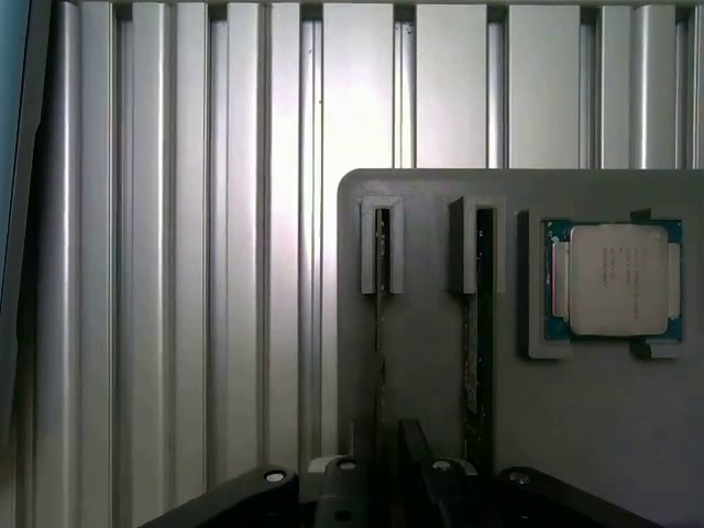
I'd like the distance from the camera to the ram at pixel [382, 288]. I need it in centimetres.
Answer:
15.7 centimetres.
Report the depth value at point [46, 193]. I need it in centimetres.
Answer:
18.2 centimetres.
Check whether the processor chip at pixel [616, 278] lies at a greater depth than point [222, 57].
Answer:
No.
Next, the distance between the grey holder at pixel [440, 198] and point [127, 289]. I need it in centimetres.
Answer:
13.8 centimetres.
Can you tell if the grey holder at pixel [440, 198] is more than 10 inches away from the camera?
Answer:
No.
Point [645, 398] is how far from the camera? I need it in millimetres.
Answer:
175 millimetres.
